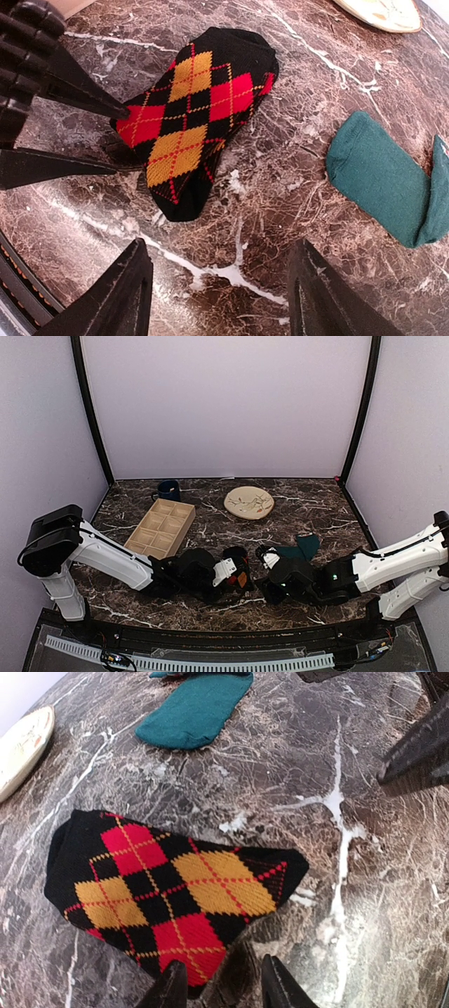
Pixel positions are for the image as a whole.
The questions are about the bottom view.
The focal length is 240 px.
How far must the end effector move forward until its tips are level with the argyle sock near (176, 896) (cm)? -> 3.6
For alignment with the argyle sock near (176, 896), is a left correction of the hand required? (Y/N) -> Y
